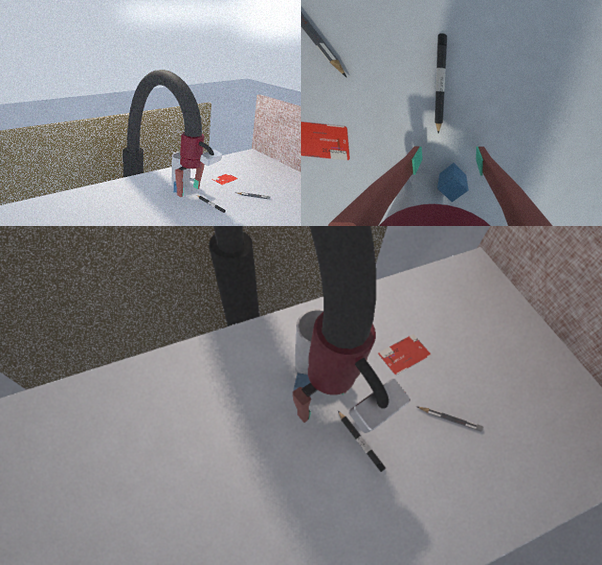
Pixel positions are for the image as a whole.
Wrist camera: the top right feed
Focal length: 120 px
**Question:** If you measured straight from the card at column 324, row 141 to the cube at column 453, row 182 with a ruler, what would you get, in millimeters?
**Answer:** 193 millimeters.

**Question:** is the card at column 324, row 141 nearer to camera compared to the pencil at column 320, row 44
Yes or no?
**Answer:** No.

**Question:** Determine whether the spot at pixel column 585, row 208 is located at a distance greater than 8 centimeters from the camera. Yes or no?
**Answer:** Yes.

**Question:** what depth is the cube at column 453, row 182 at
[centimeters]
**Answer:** 15.1 centimeters.

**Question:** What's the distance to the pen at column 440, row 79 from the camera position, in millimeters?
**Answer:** 142 millimeters.

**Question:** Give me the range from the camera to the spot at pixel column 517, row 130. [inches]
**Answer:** 6.5 inches.

